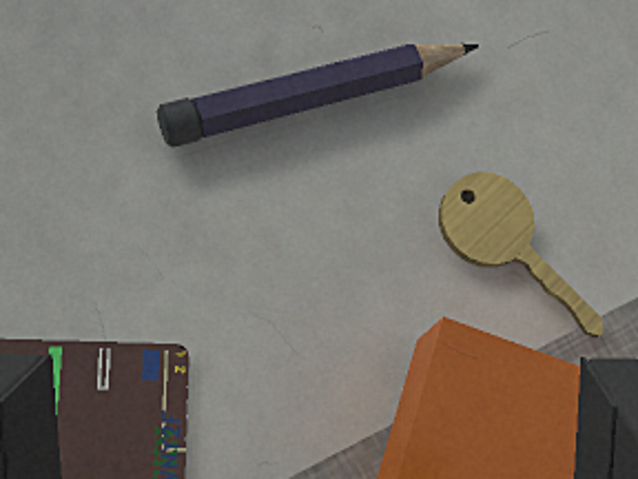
Distance, the spot at column 570, row 72 to the pencil @ column 302, row 92?
Answer: 8.1 cm
Distance, the key @ column 506, row 238 to the spot at column 599, row 273?
Answer: 2.9 cm
Distance, the spot at column 470, row 460 to the spot at column 424, row 435?
Answer: 1.1 cm
Distance, the spot at column 103, row 127 to the spot at column 171, row 23?
Answer: 3.5 cm
i need the depth for the key @ column 506, row 238
Answer: 24.9 cm
Can you tell how far the pencil @ column 302, row 92 is from the camera?
Answer: 24.6 cm
